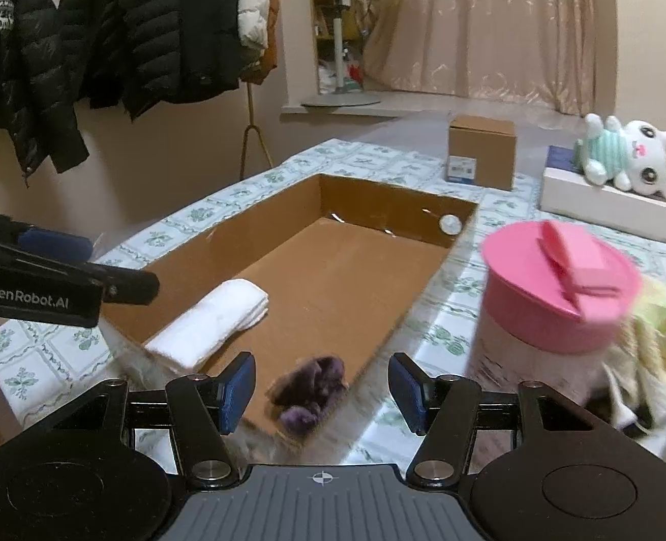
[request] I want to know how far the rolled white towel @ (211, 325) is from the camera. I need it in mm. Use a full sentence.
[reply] The camera sees the rolled white towel @ (211, 325) at a depth of 301 mm.
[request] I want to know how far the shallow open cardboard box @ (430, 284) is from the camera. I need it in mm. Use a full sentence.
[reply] The camera sees the shallow open cardboard box @ (430, 284) at a depth of 276 mm.
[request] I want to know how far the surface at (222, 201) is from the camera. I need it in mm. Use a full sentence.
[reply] The camera sees the surface at (222, 201) at a depth of 593 mm.
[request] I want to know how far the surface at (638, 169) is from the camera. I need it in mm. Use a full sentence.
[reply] The camera sees the surface at (638, 169) at a depth of 429 mm.
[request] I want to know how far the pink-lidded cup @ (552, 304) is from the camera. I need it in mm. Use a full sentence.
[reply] The camera sees the pink-lidded cup @ (552, 304) at a depth of 141 mm.
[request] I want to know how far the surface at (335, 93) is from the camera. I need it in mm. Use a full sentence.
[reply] The camera sees the surface at (335, 93) at a depth of 1762 mm.
